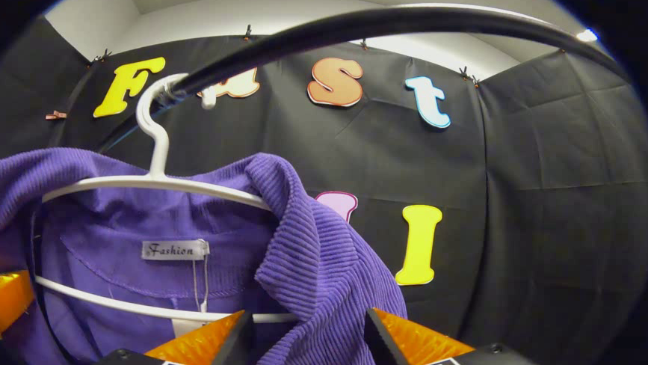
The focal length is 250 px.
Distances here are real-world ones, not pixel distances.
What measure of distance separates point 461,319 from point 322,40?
959 mm

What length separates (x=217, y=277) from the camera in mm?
135

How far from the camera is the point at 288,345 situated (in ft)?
0.327

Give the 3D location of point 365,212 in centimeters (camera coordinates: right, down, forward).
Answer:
(11.8, 9.6, 66.7)

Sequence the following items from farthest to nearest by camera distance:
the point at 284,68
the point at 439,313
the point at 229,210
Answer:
the point at 284,68, the point at 439,313, the point at 229,210

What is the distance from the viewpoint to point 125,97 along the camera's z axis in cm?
60.5

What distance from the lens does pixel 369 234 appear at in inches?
25.58

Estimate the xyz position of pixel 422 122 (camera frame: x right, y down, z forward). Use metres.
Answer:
(0.370, -0.261, 0.820)

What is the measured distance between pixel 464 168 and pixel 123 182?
963 mm

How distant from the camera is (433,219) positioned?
2.318 ft

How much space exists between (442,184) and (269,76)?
72.5 cm

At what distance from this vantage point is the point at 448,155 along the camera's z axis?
803 millimetres

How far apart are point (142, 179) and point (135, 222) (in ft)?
0.187

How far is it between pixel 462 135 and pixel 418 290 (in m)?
0.701

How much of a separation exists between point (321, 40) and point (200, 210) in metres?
0.141

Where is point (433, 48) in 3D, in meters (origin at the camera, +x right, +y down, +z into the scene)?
(0.689, -0.963, 1.155)

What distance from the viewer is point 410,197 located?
71.5cm

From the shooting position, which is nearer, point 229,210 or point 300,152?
point 229,210

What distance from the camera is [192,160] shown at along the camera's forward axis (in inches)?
24.11

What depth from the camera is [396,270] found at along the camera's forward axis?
25.01 inches

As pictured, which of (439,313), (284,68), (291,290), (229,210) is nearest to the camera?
(291,290)

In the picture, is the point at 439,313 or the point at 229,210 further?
the point at 439,313

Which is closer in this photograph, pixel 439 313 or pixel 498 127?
pixel 439 313
